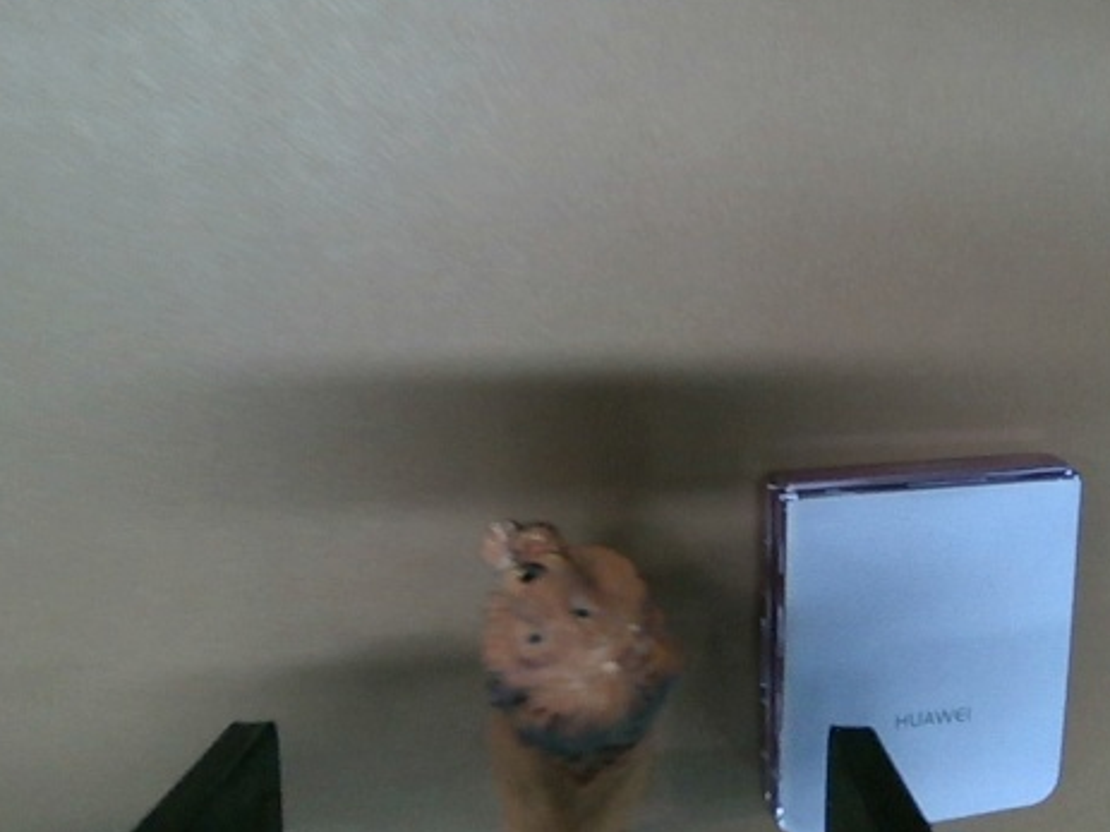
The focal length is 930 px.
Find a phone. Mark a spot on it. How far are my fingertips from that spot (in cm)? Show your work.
Where the fingertips would meet: at (555, 747), depth ≈ 16.4 cm
Phone: at (919, 600), depth ≈ 21.6 cm
Forward = object depth - fingertip depth = 21.6 - 16.4 = 5.2 cm
Right of the fingertips ≈ 8.1 cm
Down from the fingertips ≈ -1.5 cm
Total distance = sqrt(forward^2 + right^2 + down^2) = sqrt(5.2^2 + 8.1^2 + (-1.5)^2) = 9.7 cm
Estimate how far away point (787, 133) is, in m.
0.206
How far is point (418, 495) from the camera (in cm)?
20.7
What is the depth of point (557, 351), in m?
0.207
